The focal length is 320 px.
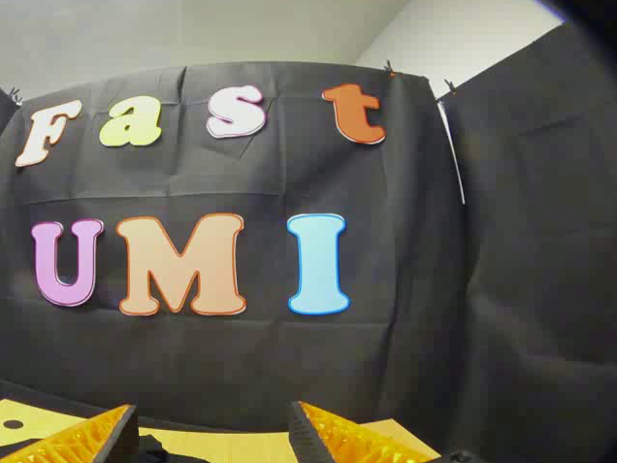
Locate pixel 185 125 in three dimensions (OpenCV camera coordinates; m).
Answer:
(-0.359, -0.402, 0.929)

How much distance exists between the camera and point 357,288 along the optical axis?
2.689ft

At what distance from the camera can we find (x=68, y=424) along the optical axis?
44.9 centimetres

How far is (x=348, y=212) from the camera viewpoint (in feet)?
2.900

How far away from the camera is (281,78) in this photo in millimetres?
1033

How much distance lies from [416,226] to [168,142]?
0.787 m

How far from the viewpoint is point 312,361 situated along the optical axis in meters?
0.749

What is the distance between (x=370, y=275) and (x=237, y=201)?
0.418 meters

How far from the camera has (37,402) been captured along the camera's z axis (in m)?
0.568

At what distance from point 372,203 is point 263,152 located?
0.346 m

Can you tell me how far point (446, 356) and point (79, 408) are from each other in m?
1.092

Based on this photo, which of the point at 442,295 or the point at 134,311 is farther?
the point at 442,295

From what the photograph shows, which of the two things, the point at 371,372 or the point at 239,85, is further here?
the point at 239,85

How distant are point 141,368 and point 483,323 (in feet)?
3.216

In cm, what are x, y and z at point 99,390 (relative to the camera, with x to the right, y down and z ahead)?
(-56.0, 49.3, 63.9)

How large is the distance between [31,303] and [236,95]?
101.6 centimetres

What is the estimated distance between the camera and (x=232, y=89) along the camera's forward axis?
992 millimetres

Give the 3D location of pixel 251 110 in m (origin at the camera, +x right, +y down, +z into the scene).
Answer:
(-0.151, -0.452, 0.967)

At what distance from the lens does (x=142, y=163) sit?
869 millimetres

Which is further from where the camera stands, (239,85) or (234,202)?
(239,85)

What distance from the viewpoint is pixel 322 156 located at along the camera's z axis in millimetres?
931
